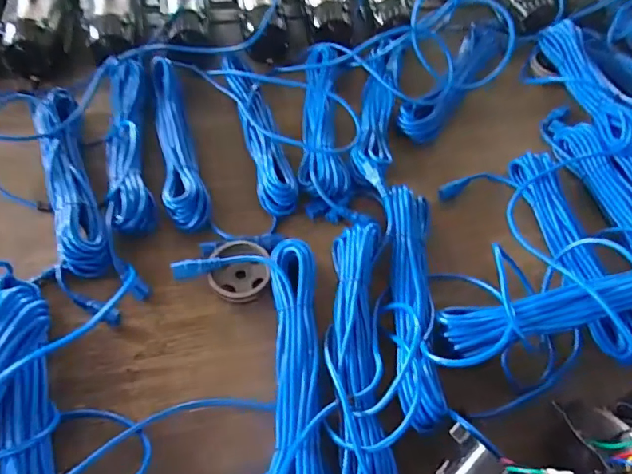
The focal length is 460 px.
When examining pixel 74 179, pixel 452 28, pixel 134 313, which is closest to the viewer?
pixel 134 313

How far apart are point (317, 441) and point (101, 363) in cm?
29.0

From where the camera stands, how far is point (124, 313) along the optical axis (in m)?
0.626

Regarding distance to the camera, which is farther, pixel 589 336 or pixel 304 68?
pixel 304 68

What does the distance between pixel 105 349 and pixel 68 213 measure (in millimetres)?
201

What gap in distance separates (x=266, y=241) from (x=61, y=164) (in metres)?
0.338

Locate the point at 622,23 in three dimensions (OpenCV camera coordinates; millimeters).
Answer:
(670, -466, 1011)

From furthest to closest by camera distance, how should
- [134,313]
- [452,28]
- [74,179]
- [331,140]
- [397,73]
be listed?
1. [452,28]
2. [397,73]
3. [331,140]
4. [74,179]
5. [134,313]

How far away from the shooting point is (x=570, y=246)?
0.669 meters

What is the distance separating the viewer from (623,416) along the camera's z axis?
0.501 m

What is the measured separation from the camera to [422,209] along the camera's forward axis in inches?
27.88

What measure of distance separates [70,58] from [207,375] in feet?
2.358

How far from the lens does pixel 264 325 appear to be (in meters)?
0.633

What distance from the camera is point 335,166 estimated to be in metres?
0.745

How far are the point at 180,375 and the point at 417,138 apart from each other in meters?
0.546

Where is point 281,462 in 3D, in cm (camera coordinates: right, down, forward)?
(-3.7, 24.1, 49.6)

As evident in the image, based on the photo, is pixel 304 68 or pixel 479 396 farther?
pixel 304 68

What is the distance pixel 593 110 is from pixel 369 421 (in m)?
0.686

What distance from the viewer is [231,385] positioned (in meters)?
0.599

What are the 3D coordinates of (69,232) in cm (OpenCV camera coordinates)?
(-33.2, -0.6, 62.3)

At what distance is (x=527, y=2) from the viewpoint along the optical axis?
99.6 centimetres

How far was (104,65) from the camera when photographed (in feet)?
2.706
